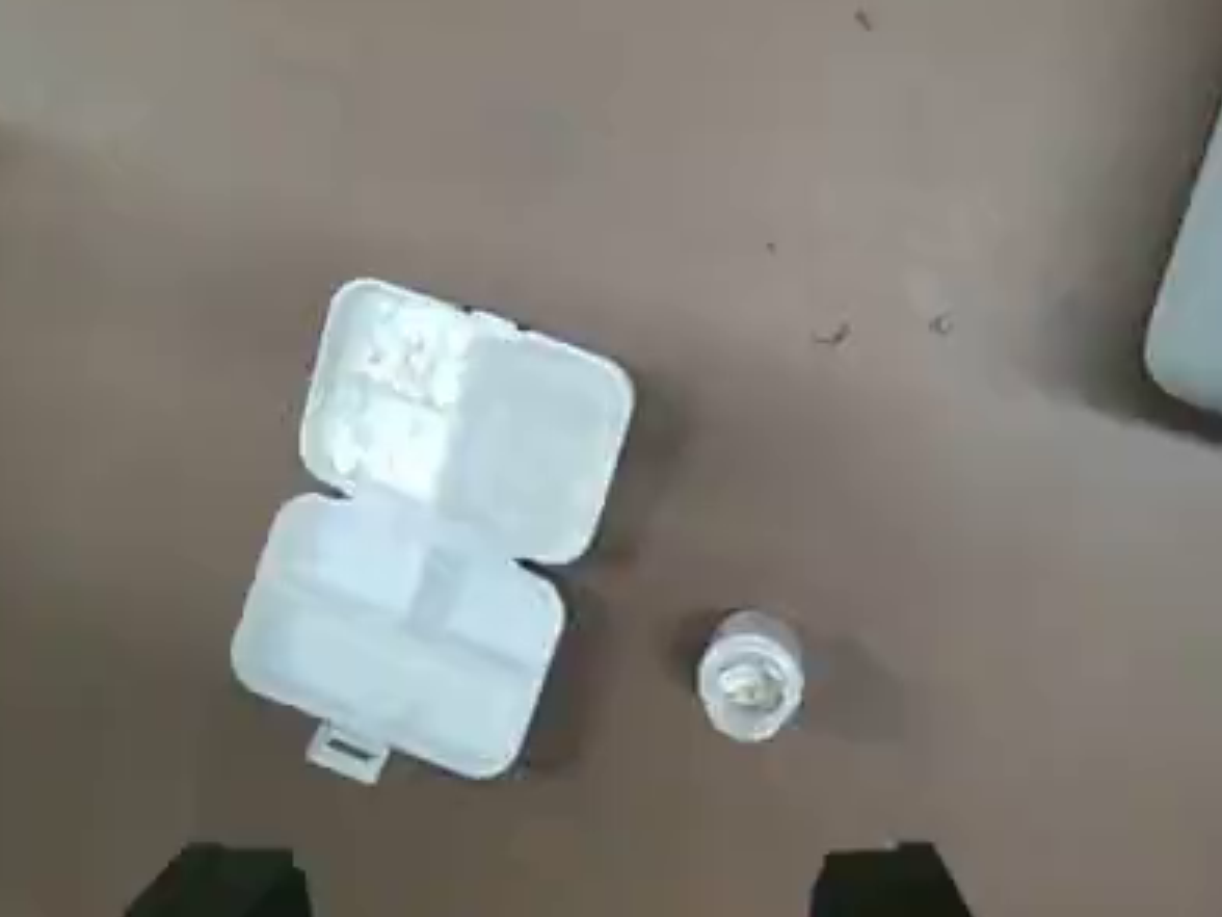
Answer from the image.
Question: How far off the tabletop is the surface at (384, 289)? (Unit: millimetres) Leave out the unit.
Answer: 23

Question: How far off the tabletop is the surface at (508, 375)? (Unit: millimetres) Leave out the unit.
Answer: 20

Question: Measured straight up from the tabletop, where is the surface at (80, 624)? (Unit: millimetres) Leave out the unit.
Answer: 0

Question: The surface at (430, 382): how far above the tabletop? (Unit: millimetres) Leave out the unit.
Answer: 15

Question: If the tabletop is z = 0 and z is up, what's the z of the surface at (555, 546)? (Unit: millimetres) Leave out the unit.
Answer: 16

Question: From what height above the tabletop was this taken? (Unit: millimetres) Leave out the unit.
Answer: 416

